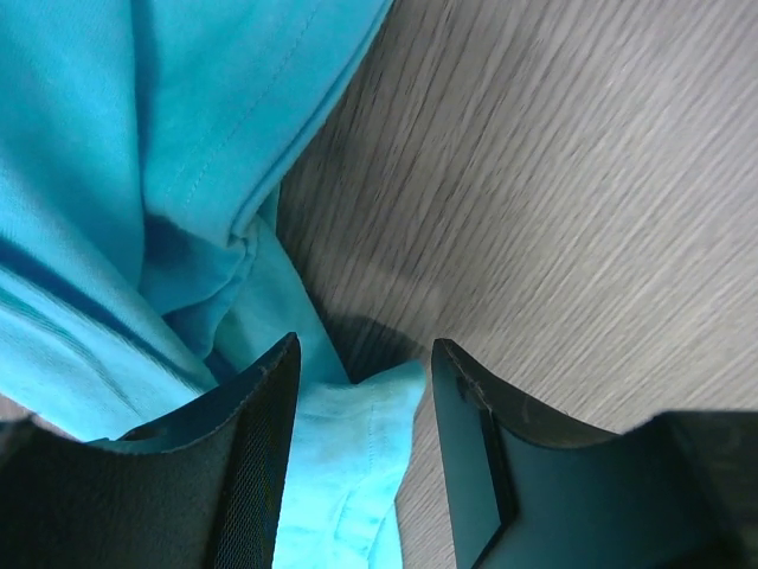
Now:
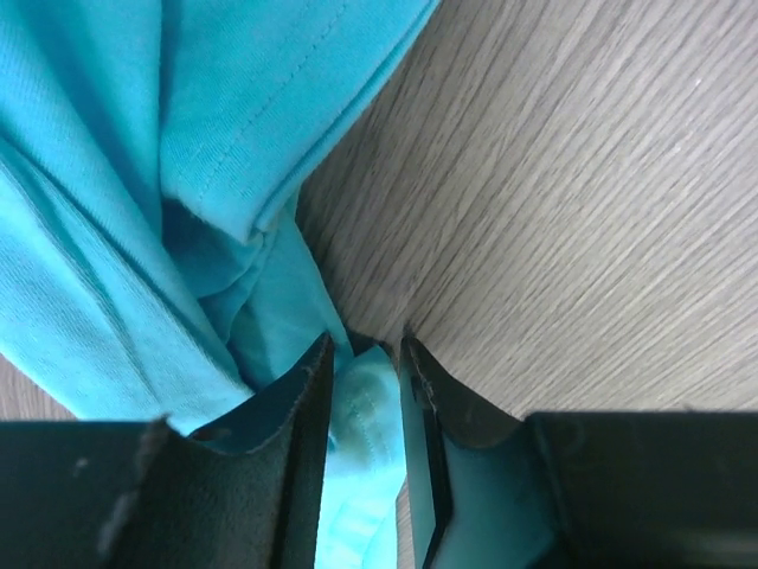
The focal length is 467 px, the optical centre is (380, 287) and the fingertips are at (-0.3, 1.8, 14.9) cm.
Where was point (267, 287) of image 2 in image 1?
[251, 295]
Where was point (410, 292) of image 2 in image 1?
[385, 292]
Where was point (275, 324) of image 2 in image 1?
[261, 331]
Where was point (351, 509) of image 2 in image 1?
[351, 510]
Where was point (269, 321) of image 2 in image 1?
[255, 329]
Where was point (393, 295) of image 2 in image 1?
[371, 296]
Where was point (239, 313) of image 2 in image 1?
[222, 322]
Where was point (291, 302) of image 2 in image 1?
[276, 310]
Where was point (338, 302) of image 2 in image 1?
[321, 306]
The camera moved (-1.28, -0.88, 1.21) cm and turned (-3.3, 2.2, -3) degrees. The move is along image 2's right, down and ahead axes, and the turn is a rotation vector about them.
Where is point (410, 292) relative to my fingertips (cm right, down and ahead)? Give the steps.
In image 1: (385, 292)
Lens distortion: small
Without the rotation = (385, 292) rotated by (3.3, -2.2, 3) degrees = (368, 265)
Parallax in x = 368 - 410 = -42 px
Pixels from centre = 368 - 380 = -12 px
Depth = (focal length * move right - pixels from centre * move ahead) / parallax = (467 * (-1.28) - (-12) * 1.21) / (-42) = (-597.76 - (-14.52)) / (-42) = -583.24 / (-42) = 13.9 cm
Right of the camera = (x - centre x) * depth / focal length = (410 - 380) * 13.9 / 467 = 0.9 cm
Down from the camera = (y - centre y) * depth / focal length = (292 - 287) * 13.9 / 467 = 0.1 cm
Offset = (right, down, depth) - fingertips = (0.9, 0.1, 13.9) - (-0.3, 1.8, 14.9) = (1.2, -1.7, -1.0) cm
Is that point where the fingertips would close? no
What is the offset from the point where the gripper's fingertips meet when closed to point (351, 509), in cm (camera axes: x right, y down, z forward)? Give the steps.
In image 1: (351, 510)
Lens distortion: small
Without the rotation = (351, 510) rotated by (3.3, -2.2, 3) degrees = (323, 476)
Parallax in y = 476 - 509 = -33 px
Pixels from centre = 476 - 287 = 189 px
Depth = (focal length * move down - pixels from centre * move ahead) / parallax = (467 * (-0.88) - 189 * 1.21) / (-33) = (-410.96 - 228.69) / (-33) = -639.65 / (-33) = 19.4 cm
Right of the camera = (x - centre x) * depth / focal length = (351 - 380) * 19.4 / 467 = -1.2 cm
Down from the camera = (y - centre y) * depth / focal length = (509 - 287) * 19.4 / 467 = 9.2 cm
Offset = (right, down, depth) - fingertips = (-1.2, 9.2, 19.4) - (-0.3, 1.8, 14.9) = (-0.9, 7.4, 4.5) cm
Is that point where the fingertips would close? no
